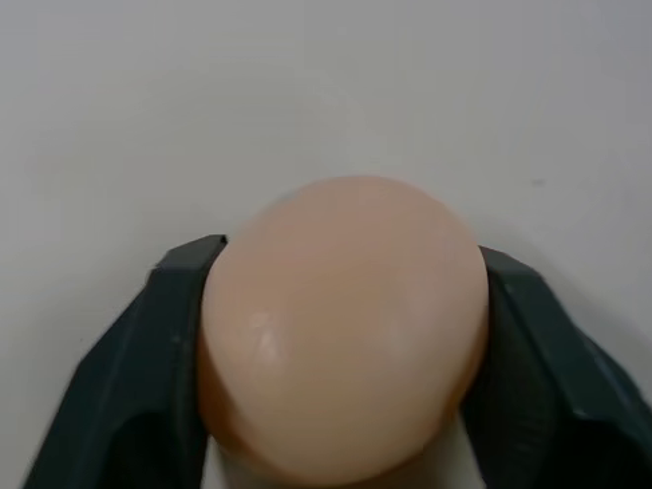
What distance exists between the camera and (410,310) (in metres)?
0.068

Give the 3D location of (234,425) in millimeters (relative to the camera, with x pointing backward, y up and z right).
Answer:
(-67, -23, -12)

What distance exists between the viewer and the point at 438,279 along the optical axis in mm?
71

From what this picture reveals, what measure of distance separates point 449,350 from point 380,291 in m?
0.012

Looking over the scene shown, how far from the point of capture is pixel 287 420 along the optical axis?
0.212 ft

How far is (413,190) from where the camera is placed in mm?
84

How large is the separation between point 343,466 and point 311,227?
0.104 feet

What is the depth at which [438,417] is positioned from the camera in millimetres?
70

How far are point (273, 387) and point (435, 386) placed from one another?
2.1 centimetres

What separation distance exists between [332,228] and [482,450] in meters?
0.037

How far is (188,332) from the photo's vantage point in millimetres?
65

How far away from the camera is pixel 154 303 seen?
6.8 centimetres

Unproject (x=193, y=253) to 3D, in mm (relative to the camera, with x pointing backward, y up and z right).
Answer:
(-82, -1, -21)

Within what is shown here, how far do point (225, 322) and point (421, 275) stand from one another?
0.026 m

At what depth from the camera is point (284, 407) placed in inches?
2.54

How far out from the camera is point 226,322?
2.69 inches

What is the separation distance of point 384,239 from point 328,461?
3.0 cm

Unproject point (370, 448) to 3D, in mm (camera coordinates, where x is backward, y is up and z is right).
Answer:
(-66, -25, 5)
